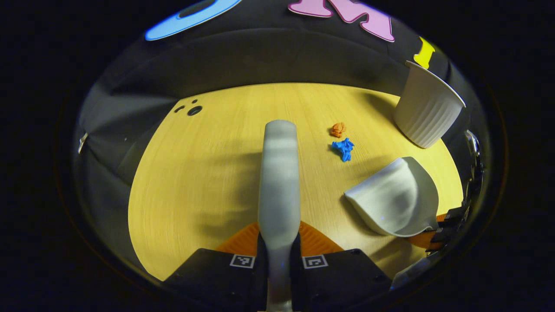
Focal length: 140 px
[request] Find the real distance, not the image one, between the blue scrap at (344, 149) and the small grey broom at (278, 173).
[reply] ~18 centimetres.
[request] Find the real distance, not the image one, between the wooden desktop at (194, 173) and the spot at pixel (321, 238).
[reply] ~25 centimetres.
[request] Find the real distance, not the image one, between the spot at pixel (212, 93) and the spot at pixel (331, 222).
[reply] ~56 centimetres.
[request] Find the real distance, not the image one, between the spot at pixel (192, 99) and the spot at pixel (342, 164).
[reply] ~55 centimetres.
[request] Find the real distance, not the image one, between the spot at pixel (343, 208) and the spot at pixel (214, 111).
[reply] ~41 centimetres.
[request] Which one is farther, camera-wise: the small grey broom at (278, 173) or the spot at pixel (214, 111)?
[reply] The spot at pixel (214, 111).
